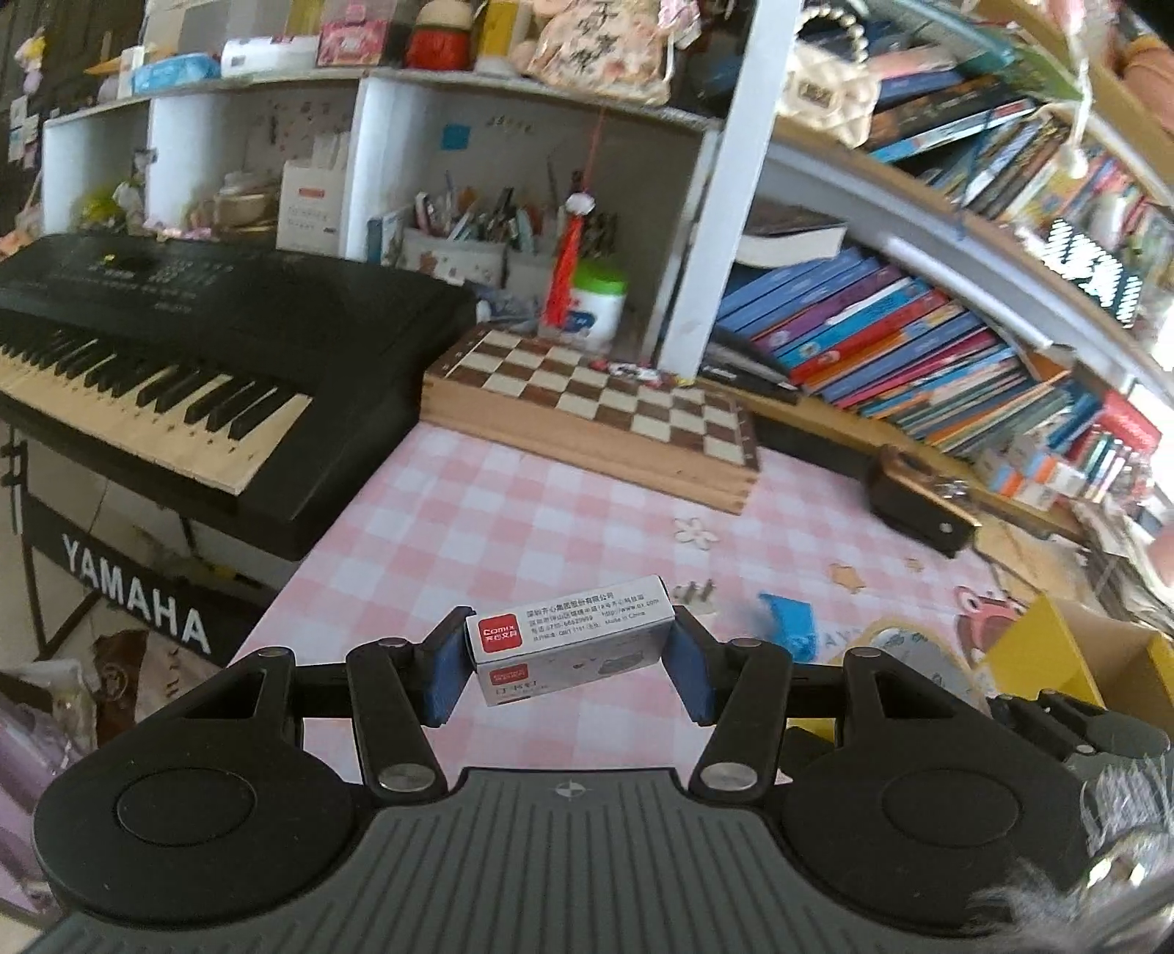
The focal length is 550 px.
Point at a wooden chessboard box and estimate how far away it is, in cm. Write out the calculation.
Position in the image: (532, 395)
Edge pixels: (433, 365), (758, 463)
Size in the image = sqrt((758 - 433)^2 + (463 - 365)^2) = 339 px
Real size ≈ 28.4 cm
Depth = focal length * real size / size in the image = 550 * 28.4 / 339 = 46.1 cm
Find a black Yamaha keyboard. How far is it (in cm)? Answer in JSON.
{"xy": [238, 385], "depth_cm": 41.2}
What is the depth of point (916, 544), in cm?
48.6
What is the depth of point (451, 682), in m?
0.110
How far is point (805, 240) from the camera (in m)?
0.484
